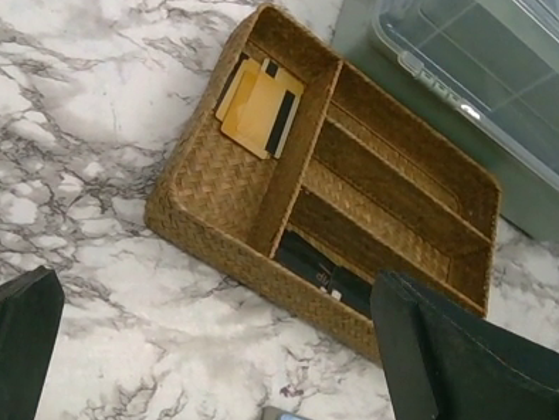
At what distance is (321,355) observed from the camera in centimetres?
52.3

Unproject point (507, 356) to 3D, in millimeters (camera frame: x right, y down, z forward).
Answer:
(36, 23, 89)

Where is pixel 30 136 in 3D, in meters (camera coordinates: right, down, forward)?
(-0.198, -0.058, 0.430)

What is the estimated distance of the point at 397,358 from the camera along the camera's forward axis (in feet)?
0.454

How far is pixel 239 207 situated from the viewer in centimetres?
52.0

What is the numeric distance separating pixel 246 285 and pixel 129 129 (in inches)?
6.82

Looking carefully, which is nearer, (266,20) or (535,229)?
(266,20)

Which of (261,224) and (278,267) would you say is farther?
(261,224)

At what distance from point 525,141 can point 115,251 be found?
44.7 cm

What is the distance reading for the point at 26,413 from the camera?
4.98 inches

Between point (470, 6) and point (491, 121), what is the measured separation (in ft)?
0.459

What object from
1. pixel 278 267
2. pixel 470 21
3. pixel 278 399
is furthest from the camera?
pixel 470 21

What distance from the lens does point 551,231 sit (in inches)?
29.16

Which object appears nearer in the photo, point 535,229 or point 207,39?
point 207,39

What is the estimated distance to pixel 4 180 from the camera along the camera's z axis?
0.408m

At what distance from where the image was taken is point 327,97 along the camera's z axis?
1.797 ft

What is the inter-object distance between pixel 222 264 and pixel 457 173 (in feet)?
1.124

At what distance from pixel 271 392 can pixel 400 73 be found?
1.109 ft

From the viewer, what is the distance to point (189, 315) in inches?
18.12

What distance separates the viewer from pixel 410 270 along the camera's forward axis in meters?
0.553

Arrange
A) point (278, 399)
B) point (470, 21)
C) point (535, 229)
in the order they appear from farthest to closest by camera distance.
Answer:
point (535, 229), point (470, 21), point (278, 399)

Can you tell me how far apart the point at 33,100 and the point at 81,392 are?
0.771ft

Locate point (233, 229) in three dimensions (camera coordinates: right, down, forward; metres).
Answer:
(-0.043, 0.018, 0.508)
